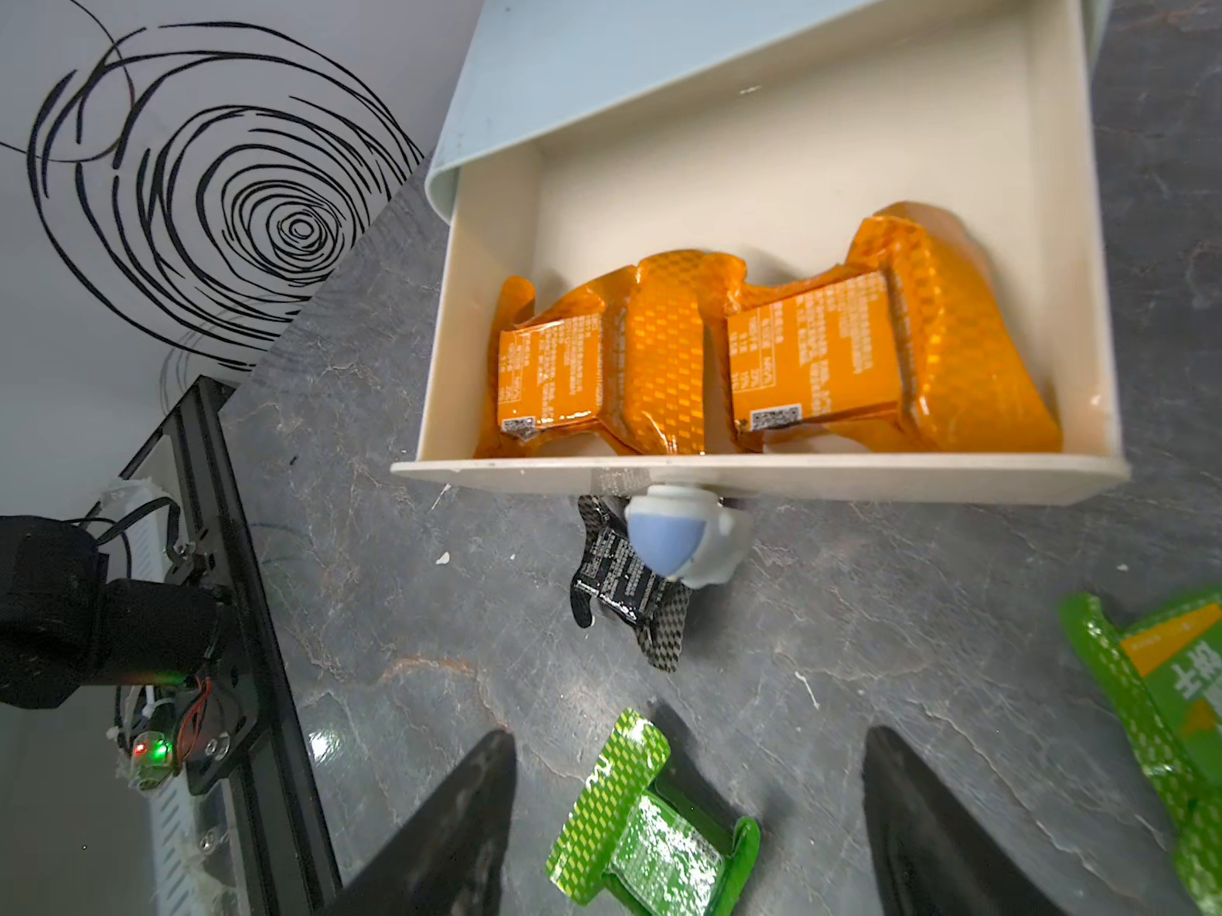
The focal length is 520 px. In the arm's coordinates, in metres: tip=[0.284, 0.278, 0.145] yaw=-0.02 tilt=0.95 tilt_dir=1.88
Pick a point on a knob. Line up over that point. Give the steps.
Knob: pixel (675, 536)
Spot straight below the gripper: (831, 720)
Gap right in the picture ≈ -0.006 m
Gap up in the picture ≈ 0.039 m
Picture right, in the arm's axes = (cos(yaw), sin(yaw)) = (cos(-0.02), sin(-0.02)) = (1.000, -0.020)
Picture up, in the arm's axes = (-sin(yaw), cos(yaw)) = (0.020, 1.000)
Move = gap right × picture right + gap up × picture up = -0.006 × (1.000, -0.020) + 0.039 × (0.020, 1.000) = (-0.005, 0.039) m
Goal = tip + move = (0.284, 0.278) + (-0.005, 0.039) = (0.279, 0.317) m
Length of the move = √((-0.005)² + 0.039²) = 0.039 m
Lined up already (within 0.02 m)? 0.039 ≥ 0.02, so no
